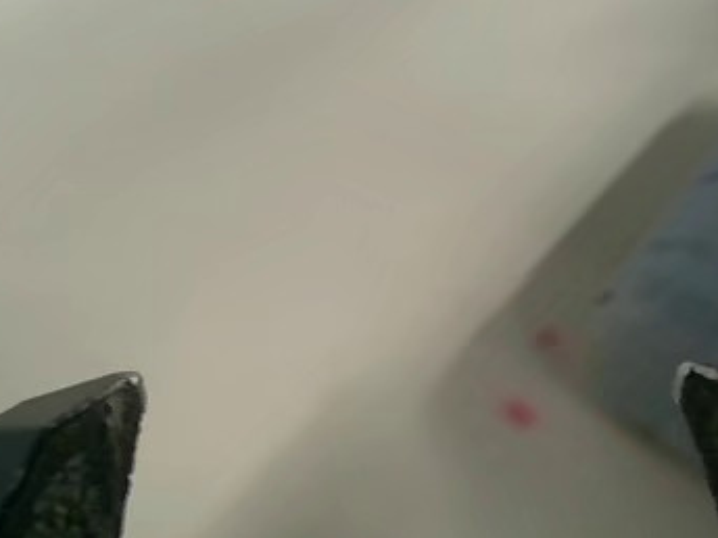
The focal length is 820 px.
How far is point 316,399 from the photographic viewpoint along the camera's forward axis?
0.204m

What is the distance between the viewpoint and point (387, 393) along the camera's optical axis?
207 millimetres

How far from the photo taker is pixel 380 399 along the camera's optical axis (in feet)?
0.676

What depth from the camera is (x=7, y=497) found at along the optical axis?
0.207ft

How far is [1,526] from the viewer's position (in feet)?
0.199

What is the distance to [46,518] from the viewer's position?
2.68 inches

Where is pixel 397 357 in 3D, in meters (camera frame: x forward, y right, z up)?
(0.216, 0.010, -0.024)

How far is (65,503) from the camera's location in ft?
0.239

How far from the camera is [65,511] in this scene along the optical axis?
0.073m

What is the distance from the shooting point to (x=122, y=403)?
9.4 cm
